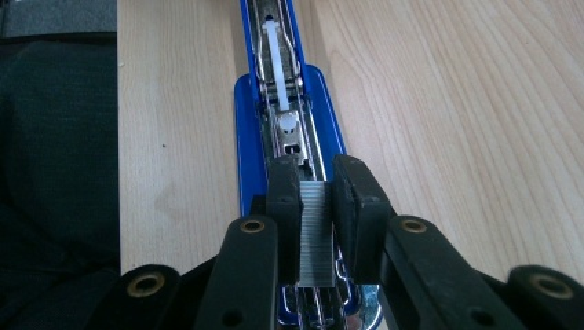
| depth reading for the open magazine @ (278, 62) | 13.6 centimetres. |
| closest to lens, pixel (515, 242) or pixel (42, 217) | Pixel (515, 242). |
| how much farther pixel (327, 54) is than pixel (276, 131) | 4.8 centimetres. |
| depth of pixel (336, 68) | 17.1 centimetres. |
